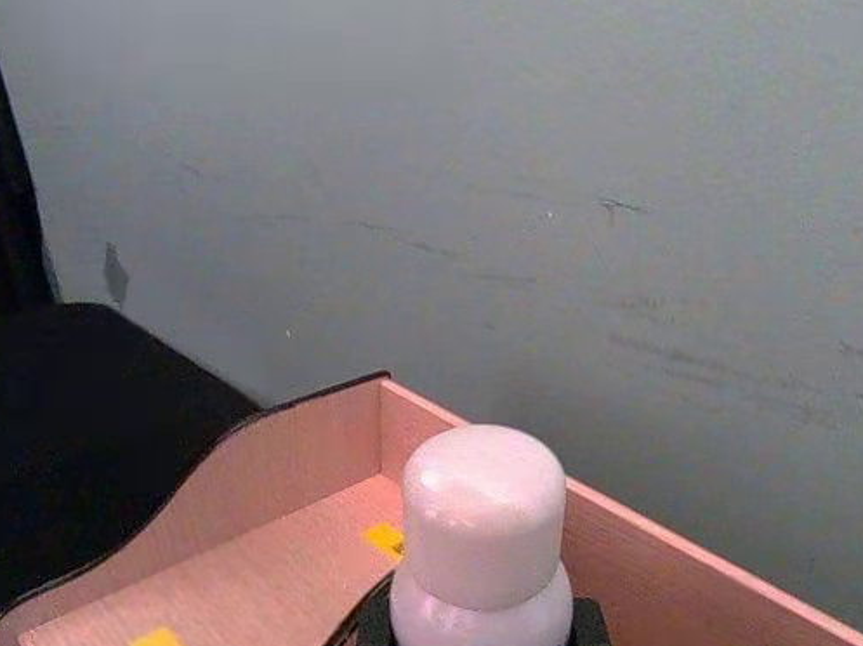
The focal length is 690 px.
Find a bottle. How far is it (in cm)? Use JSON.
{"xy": [481, 598], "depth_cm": 13.3}
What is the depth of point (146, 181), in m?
0.618
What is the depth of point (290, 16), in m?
0.405
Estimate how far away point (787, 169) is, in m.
0.246
